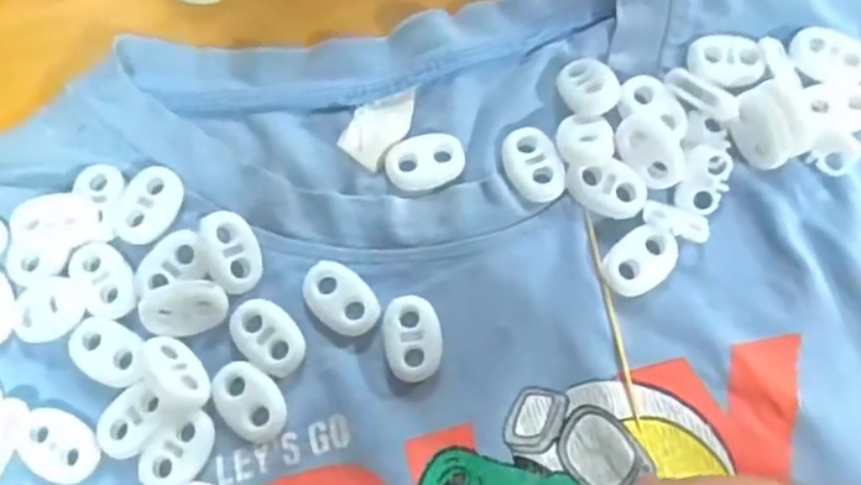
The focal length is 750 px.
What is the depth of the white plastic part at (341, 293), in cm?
20.1
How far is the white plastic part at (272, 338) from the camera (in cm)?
19.8
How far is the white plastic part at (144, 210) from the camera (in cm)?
20.6
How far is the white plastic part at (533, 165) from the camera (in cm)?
20.9
